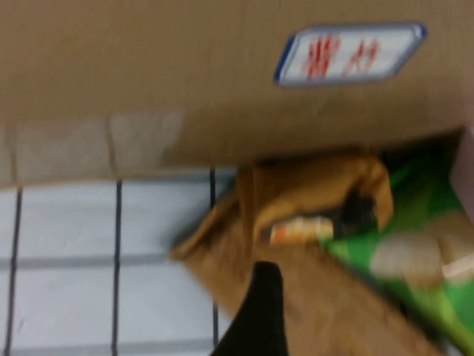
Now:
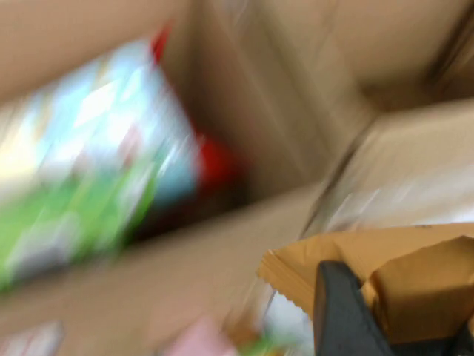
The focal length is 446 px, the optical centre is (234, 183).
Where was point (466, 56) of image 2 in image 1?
out of view
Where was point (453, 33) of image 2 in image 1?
out of view
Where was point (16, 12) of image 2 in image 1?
out of view
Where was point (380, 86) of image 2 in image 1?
out of view
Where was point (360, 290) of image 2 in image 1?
on the gripper
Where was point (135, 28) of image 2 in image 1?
out of view
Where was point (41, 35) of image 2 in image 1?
out of view
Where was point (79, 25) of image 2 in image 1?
out of view
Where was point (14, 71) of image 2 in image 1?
out of view
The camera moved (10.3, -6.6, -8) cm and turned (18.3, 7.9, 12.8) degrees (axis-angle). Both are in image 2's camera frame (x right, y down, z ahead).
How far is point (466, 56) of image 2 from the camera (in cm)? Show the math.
In image 1: out of view, so can't triangulate
Depth by eye ≈ 49.3 cm
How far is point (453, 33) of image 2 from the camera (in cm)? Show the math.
In image 1: out of view, so can't triangulate
Depth by eye ≈ 49.4 cm
